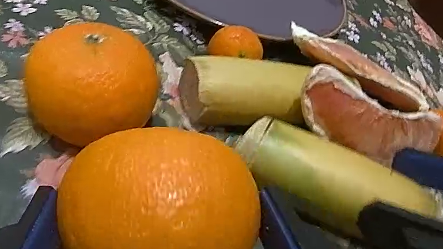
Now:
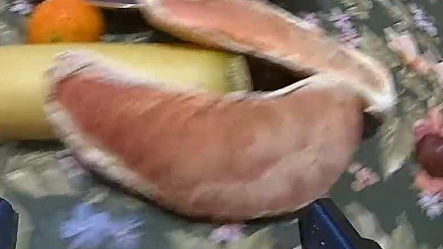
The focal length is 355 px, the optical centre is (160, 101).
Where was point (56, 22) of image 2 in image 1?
[244, 44]
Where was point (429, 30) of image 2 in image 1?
[429, 69]
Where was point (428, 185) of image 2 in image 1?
out of view
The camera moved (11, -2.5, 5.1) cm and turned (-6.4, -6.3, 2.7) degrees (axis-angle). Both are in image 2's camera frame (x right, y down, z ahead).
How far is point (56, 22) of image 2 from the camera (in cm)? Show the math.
In image 1: (244, 44)
Lens distortion: too large to triangulate
Depth by eye ~ 14.0 cm
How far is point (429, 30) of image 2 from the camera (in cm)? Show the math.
In image 1: (429, 69)
Lens distortion: too large to triangulate
Depth by eye ~ 19.9 cm
